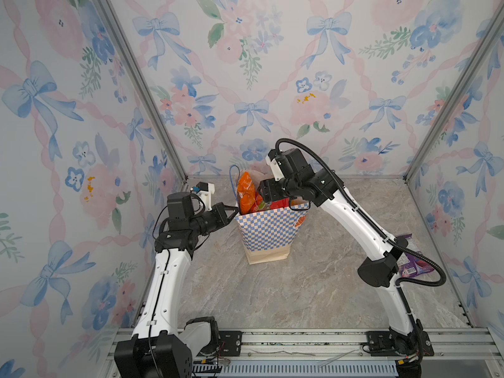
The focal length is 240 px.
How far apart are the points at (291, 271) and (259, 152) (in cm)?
58.5
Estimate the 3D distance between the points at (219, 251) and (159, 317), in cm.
55.4
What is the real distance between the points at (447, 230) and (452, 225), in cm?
3.7
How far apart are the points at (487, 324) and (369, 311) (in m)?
0.381
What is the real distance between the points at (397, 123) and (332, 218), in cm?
50.5
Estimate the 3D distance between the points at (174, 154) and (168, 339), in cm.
92.4
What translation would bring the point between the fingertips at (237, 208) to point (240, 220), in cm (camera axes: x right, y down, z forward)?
1.1, 3.5, -1.8
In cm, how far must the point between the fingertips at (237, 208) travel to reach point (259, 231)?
10.6
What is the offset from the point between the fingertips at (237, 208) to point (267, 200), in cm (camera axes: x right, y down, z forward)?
10.0, -2.6, -6.6
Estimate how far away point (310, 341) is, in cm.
76.7
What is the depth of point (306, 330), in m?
0.794
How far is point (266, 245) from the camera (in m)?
0.841
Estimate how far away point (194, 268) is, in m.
0.919
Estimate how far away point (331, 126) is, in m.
1.051
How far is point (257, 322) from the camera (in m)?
0.798
